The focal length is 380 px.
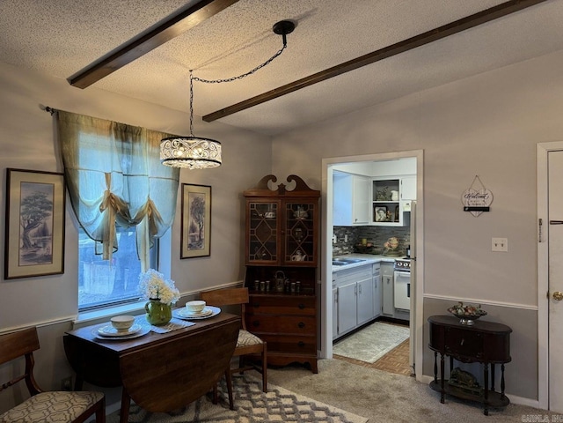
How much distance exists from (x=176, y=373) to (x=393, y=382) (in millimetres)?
1965

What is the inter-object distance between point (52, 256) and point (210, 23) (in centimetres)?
173

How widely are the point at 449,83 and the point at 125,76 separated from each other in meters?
2.60

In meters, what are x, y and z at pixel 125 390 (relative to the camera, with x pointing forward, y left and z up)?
(2.14, 0.89, -1.02)

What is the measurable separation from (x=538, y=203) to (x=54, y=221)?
344cm

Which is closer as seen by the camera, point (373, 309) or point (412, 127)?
point (412, 127)

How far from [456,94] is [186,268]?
275 centimetres

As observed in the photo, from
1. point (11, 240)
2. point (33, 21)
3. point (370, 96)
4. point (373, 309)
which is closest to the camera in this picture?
point (33, 21)

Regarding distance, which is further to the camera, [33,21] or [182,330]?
[182,330]

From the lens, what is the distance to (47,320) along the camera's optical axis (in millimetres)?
2387

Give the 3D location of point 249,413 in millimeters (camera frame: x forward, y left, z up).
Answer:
(2730, 233, -1463)

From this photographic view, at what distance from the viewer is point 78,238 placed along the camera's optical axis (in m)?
2.58

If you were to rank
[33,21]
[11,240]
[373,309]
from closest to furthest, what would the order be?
[33,21] < [11,240] < [373,309]

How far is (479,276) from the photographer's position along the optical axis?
10.1 ft

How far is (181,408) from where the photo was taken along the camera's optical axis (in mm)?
2795

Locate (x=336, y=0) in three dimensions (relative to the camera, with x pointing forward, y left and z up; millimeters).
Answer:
(1963, -286, 1098)

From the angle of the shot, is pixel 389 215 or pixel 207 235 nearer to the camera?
pixel 207 235

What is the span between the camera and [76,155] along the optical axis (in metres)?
2.50

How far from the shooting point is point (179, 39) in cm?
217

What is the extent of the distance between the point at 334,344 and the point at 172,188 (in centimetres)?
258

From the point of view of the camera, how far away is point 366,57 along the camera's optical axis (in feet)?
8.52

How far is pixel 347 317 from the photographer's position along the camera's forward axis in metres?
4.46

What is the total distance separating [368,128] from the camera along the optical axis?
365 centimetres
